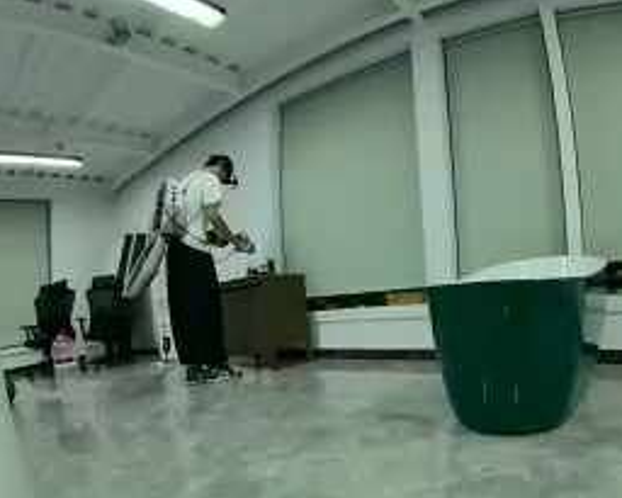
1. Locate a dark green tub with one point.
x=511, y=351
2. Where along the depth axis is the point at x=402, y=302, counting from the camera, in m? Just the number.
2.80
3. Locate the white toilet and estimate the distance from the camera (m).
not found
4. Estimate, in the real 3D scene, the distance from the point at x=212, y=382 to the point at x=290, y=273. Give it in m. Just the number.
1.41
